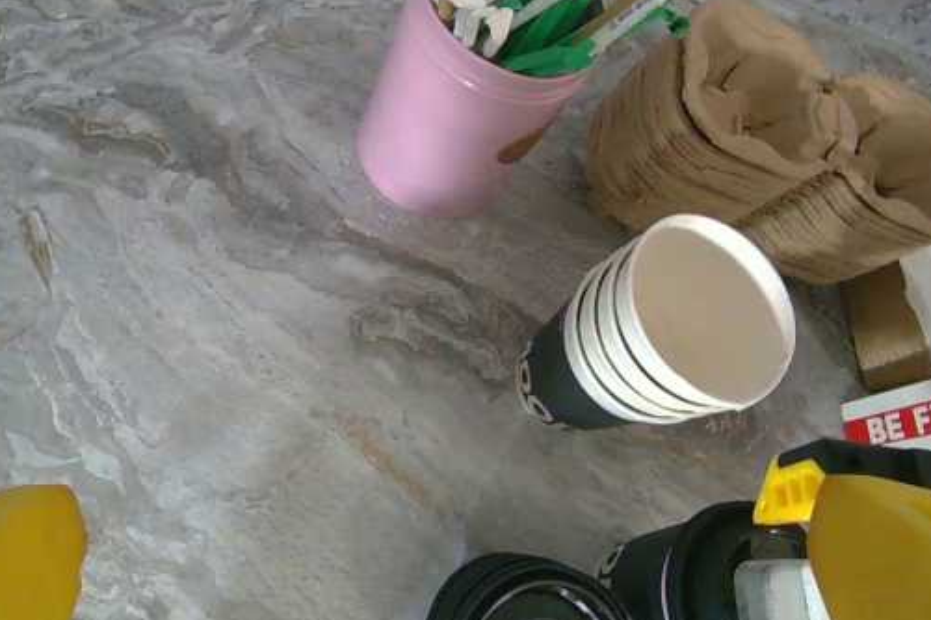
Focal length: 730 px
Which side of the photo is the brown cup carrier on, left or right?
right
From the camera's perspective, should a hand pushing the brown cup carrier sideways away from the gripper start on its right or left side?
left
